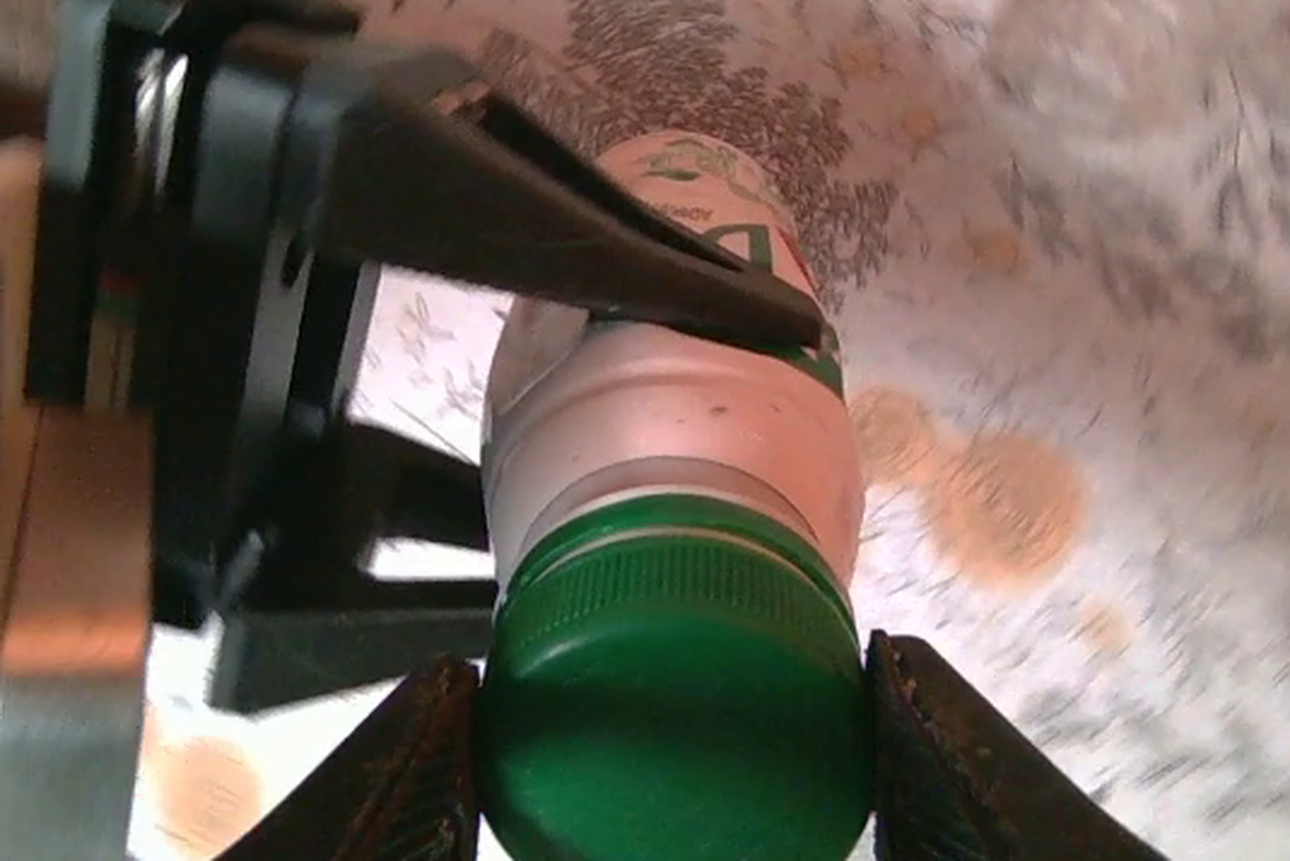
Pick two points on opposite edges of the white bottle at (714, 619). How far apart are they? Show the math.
Physical size ≈ 3.5 cm
Opposite edges: (498, 614), (852, 623)
Size in pixels = sqrt((852 - 498)^2 + (623 - 614)^2) = 354 px
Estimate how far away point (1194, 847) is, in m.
0.26
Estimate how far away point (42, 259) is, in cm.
10.7
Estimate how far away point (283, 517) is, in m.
0.15
